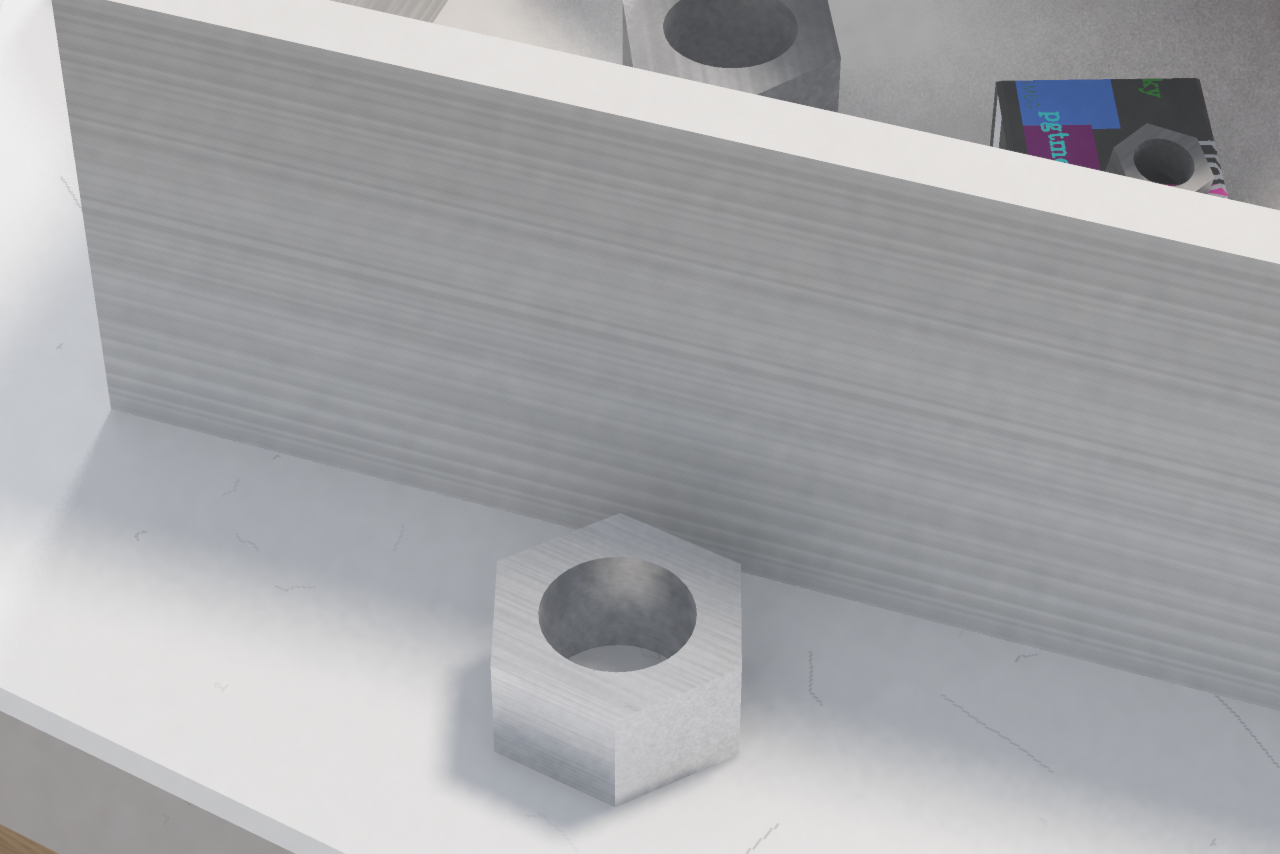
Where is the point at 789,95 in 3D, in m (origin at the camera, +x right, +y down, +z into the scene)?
(0.023, -0.051, 0.515)

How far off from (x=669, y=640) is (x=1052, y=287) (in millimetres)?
76

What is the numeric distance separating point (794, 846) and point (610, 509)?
0.06 m

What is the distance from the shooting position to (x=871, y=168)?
0.41m

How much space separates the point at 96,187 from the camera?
1.505 feet

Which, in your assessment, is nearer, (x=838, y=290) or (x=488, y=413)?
(x=838, y=290)

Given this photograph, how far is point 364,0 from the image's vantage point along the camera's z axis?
519mm

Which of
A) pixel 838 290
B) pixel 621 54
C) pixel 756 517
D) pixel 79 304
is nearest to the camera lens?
pixel 838 290

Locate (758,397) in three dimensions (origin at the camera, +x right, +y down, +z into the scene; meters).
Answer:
(0.016, -0.004, 0.441)

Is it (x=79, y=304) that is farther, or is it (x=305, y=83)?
(x=79, y=304)

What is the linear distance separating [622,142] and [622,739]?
0.07 m

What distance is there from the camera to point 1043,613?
449 millimetres

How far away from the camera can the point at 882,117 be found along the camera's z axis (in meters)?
0.53

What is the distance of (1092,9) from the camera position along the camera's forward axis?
55.5cm

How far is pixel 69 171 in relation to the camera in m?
0.53

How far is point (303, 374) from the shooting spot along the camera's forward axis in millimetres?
469

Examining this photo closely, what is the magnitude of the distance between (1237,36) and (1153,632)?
142 millimetres

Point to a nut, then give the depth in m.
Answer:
(610, 605), 0.449 m
